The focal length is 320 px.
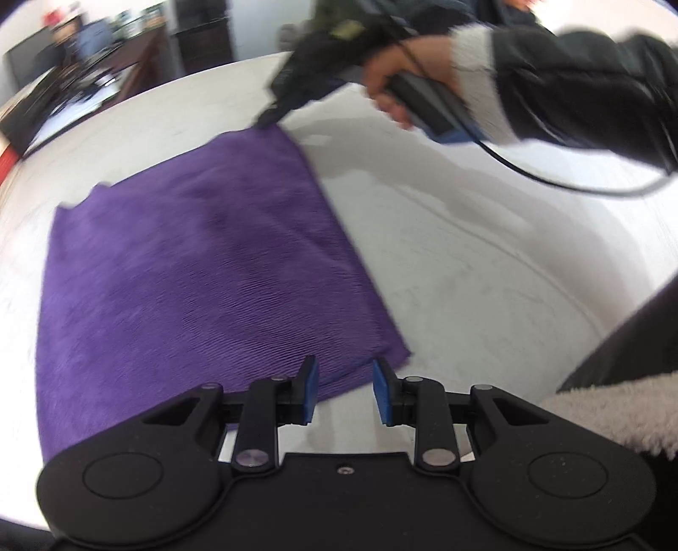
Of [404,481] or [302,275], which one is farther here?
[302,275]

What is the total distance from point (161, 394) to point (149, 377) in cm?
1.8

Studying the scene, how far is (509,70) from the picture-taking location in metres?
0.167

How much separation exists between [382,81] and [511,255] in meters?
0.191

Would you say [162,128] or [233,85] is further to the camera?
[233,85]

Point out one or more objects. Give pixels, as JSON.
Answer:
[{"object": "black cable", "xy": [527, 173]}]

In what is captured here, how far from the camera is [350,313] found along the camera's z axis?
0.229m

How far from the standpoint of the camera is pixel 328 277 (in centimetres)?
24.2

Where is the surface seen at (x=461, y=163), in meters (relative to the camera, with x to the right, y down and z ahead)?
(0.127, -0.135, 0.318)

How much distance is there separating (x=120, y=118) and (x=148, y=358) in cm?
46.4

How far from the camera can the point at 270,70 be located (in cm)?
44.3

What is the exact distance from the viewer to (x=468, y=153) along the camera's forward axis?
1.074ft

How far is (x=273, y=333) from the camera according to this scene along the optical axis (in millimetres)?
219

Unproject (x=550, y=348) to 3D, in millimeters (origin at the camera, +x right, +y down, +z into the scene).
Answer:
(167, 51, 219)

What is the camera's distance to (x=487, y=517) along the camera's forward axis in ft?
0.140

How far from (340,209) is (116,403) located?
0.822 ft

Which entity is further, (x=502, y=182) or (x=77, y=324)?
(x=502, y=182)

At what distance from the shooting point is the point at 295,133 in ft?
1.099
